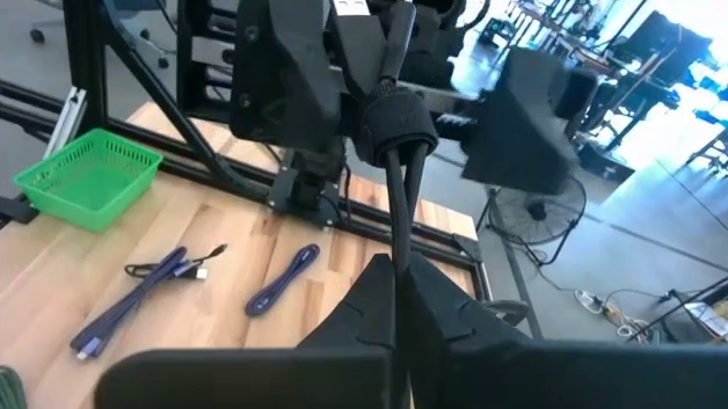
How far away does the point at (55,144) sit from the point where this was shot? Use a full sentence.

In camera coordinates, the point at (55,144) has a depth of 53.2cm.

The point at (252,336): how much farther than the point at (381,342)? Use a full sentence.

Along the optical axis, the point at (252,336) is offset behind the point at (381,342) by 43.5cm.

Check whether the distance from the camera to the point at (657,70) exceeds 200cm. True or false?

true

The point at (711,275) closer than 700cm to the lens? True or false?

true

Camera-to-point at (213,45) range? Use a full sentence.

The camera's distance to the point at (213,45) comes out to 15.3cm.

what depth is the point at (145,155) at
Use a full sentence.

Seen from the camera, the point at (145,155) lies at a depth of 58.4cm.

